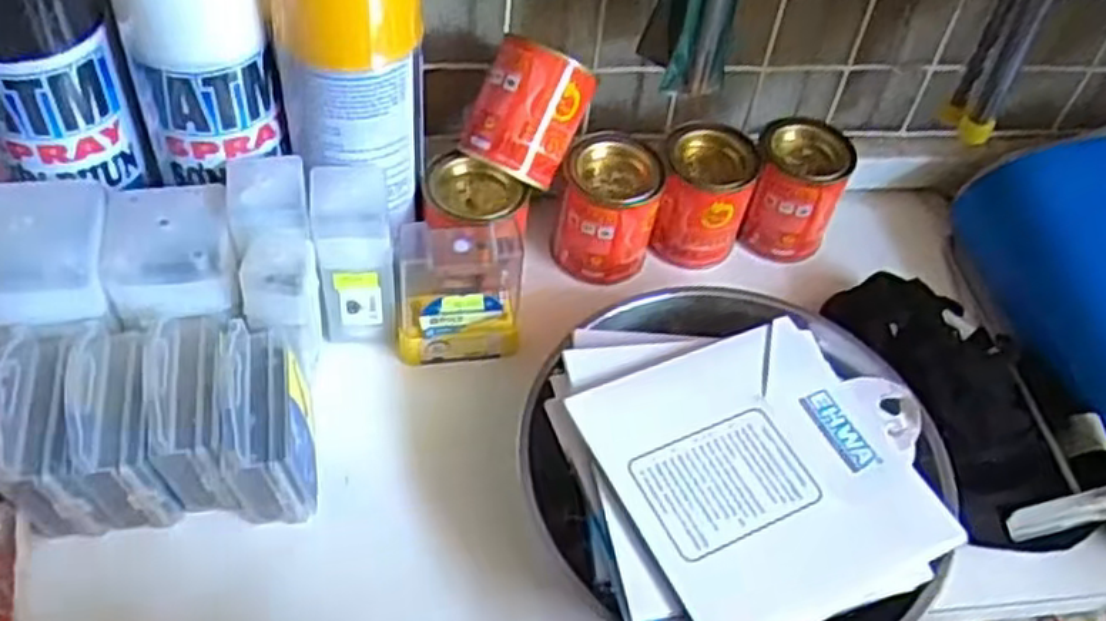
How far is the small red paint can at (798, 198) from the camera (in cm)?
56.2
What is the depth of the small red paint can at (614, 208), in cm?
53.8
